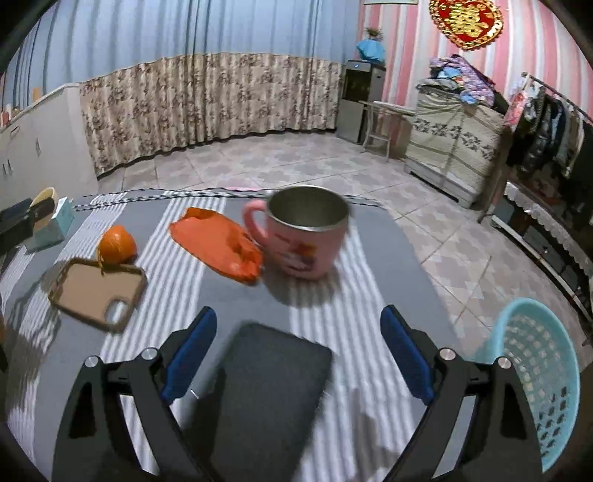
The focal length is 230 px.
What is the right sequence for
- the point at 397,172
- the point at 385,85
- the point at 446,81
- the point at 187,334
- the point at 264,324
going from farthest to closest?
the point at 385,85 > the point at 397,172 > the point at 446,81 > the point at 264,324 > the point at 187,334

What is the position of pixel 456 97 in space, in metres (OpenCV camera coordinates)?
(1.240, -1.132, 1.173)

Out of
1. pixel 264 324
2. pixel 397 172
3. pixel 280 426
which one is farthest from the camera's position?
pixel 397 172

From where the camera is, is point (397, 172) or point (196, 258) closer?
point (196, 258)

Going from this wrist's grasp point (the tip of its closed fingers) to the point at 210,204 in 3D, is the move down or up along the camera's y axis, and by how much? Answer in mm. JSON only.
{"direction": "up", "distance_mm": 92}

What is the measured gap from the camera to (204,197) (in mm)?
318

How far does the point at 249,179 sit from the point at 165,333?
142.0cm

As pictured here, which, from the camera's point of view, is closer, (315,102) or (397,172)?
(397,172)

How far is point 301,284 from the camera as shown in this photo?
219mm

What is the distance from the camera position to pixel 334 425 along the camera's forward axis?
121 mm

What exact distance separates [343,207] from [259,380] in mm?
163

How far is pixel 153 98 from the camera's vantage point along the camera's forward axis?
1.424m

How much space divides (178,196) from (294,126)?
99.52 inches

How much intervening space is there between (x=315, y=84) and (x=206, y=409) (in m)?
2.870

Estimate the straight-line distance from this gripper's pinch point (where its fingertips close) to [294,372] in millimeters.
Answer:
53

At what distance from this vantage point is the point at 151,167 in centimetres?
162.0

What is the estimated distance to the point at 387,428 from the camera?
0.382 ft

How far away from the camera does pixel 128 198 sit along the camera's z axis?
30.9 cm

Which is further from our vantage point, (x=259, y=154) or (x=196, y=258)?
(x=259, y=154)

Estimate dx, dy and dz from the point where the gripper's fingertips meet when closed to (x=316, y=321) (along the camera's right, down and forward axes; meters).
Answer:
(0.016, 0.031, 0.060)

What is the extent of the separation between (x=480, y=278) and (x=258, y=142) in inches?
87.19

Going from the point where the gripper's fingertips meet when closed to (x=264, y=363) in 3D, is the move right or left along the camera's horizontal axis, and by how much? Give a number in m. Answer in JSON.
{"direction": "left", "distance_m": 0.024}

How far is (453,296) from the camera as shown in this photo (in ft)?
2.714

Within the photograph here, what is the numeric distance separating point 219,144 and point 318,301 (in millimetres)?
2308

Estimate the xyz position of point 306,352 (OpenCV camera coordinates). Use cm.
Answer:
(0.6, 7.9, 15.2)

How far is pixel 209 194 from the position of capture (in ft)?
1.047

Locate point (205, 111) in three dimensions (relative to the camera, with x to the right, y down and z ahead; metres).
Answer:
(-0.887, -1.277, 1.818)
